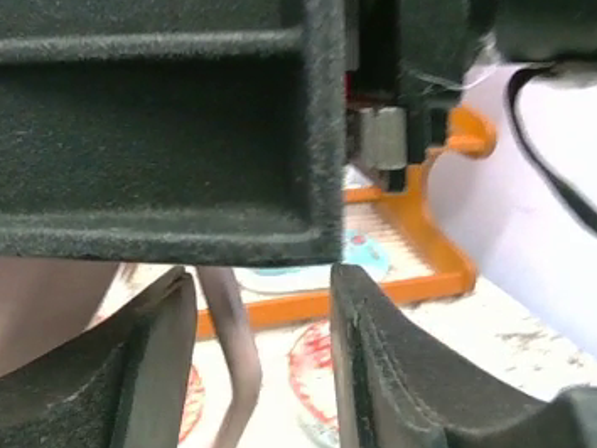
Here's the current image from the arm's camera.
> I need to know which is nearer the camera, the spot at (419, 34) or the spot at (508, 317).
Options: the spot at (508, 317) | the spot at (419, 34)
the spot at (419, 34)
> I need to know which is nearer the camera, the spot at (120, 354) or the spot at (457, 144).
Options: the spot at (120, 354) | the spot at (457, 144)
the spot at (120, 354)
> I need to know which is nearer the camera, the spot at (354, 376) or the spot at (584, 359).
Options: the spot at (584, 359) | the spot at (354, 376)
the spot at (354, 376)
